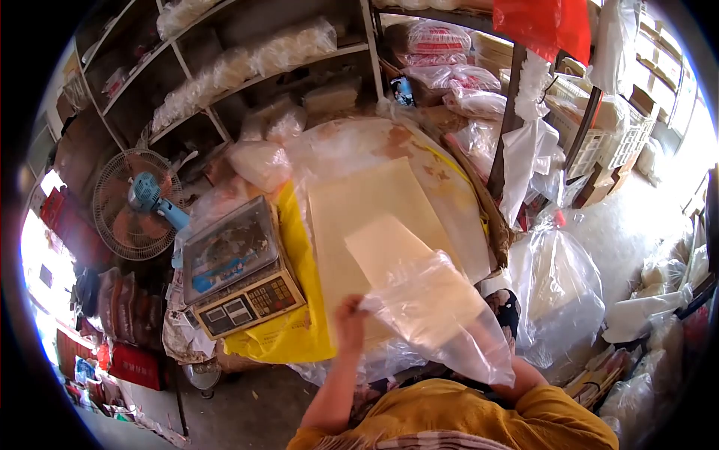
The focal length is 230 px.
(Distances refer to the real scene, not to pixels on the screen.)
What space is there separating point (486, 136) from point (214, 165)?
1001 mm

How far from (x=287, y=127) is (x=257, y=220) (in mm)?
501

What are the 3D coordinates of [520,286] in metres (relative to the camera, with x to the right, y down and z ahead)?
(0.490, 0.221, 0.633)

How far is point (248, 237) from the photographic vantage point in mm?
532

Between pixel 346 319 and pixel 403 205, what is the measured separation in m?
0.342

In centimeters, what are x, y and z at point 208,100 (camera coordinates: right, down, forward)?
(-64.6, -47.1, 63.7)

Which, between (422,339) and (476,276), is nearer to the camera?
(422,339)

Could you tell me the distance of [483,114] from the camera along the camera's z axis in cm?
67.5

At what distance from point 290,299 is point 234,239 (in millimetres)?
224

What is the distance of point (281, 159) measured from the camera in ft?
2.294

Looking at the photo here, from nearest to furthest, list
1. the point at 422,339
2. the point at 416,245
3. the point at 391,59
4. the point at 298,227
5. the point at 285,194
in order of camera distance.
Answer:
1. the point at 422,339
2. the point at 416,245
3. the point at 298,227
4. the point at 285,194
5. the point at 391,59

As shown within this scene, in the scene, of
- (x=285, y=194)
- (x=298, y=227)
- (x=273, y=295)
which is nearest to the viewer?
(x=273, y=295)

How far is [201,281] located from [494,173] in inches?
32.44

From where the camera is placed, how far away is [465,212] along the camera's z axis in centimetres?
58.5

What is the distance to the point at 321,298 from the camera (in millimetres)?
515

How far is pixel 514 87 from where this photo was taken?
1.084ft

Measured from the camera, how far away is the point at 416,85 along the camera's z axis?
87.3 centimetres

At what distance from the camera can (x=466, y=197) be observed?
24.43 inches

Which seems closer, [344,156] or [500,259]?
[500,259]

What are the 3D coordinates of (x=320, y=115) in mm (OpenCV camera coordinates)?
(-284, -560, 1118)

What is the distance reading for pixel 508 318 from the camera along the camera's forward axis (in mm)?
475

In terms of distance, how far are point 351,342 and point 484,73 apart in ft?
3.777
